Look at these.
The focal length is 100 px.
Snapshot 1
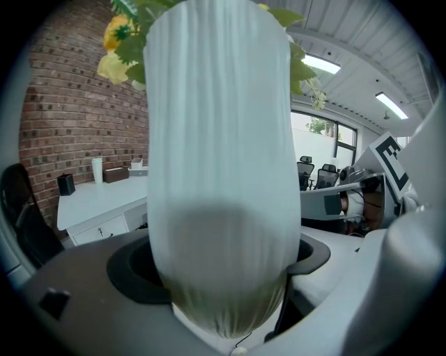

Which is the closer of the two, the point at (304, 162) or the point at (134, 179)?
The nearer one is the point at (134, 179).
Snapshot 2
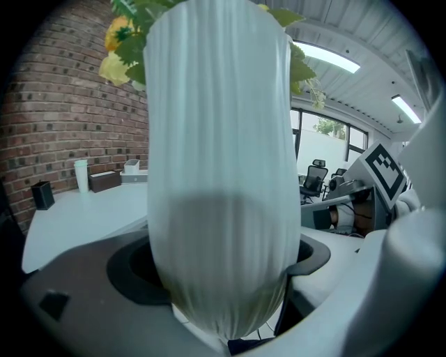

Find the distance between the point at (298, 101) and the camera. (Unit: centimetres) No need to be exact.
Approximately 212 cm.
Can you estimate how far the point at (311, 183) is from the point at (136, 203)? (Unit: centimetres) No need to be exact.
It's about 315 cm.
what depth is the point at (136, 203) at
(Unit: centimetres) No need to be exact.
Approximately 43 cm.
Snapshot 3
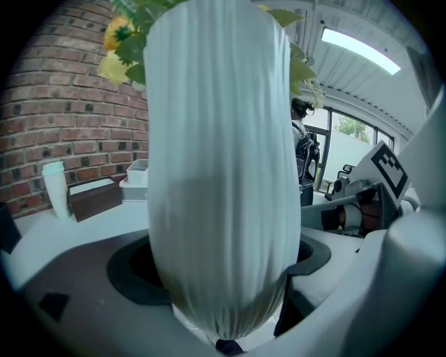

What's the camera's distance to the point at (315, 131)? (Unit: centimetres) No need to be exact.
The point at (315, 131) sits about 182 cm away.
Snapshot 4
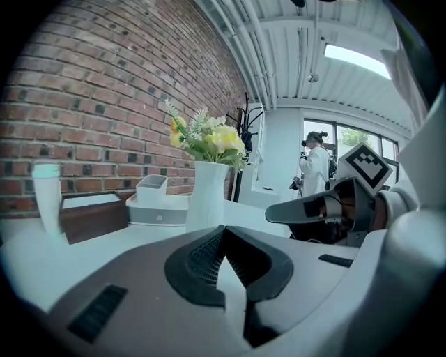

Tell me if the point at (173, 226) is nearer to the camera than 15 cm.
no
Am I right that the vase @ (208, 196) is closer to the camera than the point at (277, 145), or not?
yes
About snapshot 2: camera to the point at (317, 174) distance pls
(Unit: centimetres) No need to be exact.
Roughly 205 cm from the viewpoint.
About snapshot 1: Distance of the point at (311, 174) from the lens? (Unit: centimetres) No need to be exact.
It's roughly 240 cm from the lens.
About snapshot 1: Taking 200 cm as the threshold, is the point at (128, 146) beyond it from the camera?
no
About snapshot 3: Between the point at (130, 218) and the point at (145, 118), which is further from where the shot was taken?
I'd go with the point at (145, 118).
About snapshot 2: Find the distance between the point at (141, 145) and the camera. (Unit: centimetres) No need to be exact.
Its depth is about 82 cm.
